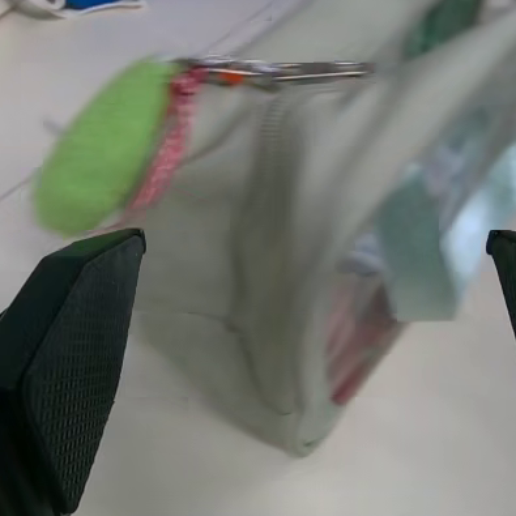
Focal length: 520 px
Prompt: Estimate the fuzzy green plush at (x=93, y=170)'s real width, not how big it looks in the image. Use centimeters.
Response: 2.4 centimeters

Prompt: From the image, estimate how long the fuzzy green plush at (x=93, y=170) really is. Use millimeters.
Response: 57 millimeters

